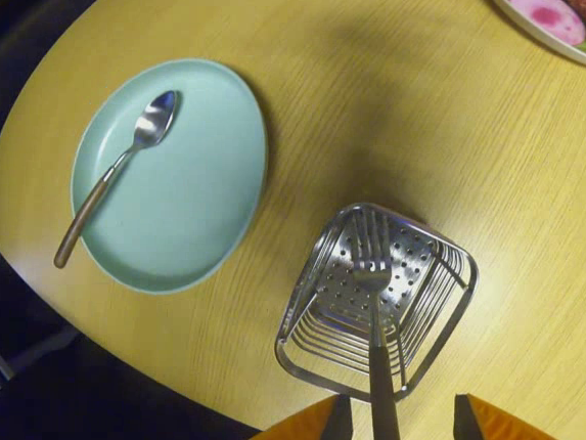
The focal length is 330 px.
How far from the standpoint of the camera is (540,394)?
198 millimetres

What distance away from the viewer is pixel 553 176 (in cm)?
19.4

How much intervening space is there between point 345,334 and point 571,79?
1.010 ft

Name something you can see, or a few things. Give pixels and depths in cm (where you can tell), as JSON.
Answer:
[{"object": "wire cutlery holder", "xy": [412, 301]}, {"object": "spoon", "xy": [118, 166]}, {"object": "fork", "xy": [376, 352]}, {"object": "pale green plate", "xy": [197, 209], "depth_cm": 26.3}, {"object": "round wooden tabletop", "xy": [525, 229], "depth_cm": 20.2}]

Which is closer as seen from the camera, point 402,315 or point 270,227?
point 402,315

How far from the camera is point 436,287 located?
0.21 meters

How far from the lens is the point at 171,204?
0.27 meters

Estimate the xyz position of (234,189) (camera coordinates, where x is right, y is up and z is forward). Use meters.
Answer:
(-0.045, 0.026, 0.250)

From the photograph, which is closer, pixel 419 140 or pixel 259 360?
pixel 419 140

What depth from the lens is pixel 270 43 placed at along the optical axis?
25.2 centimetres

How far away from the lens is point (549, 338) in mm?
196

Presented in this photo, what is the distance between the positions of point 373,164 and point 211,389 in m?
0.27

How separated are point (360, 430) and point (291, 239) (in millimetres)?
206

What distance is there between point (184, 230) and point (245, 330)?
0.344ft

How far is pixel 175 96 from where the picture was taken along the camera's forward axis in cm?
25.8

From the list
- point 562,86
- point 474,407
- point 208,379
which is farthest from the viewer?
point 208,379

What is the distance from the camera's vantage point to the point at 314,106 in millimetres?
243

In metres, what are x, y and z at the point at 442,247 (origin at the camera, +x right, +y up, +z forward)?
(0.100, -0.020, 0.210)
